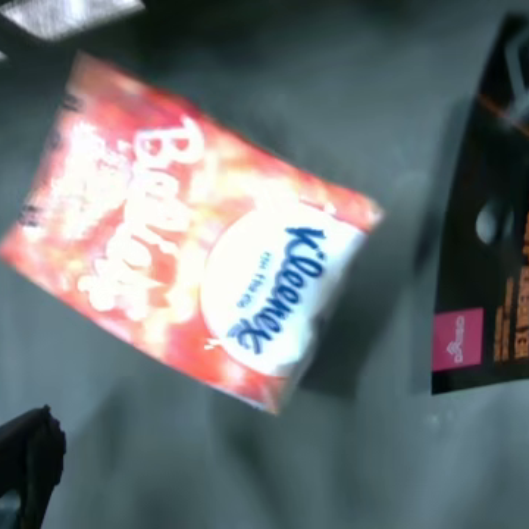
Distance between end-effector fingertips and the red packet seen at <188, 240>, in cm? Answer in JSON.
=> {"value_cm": 5.7}
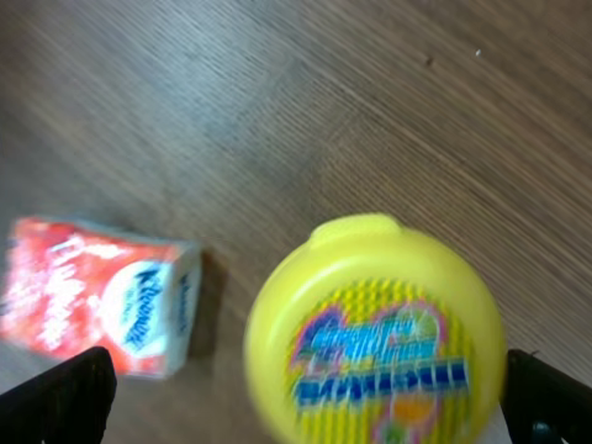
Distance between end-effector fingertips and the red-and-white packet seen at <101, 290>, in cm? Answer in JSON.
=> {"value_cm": 9.0}
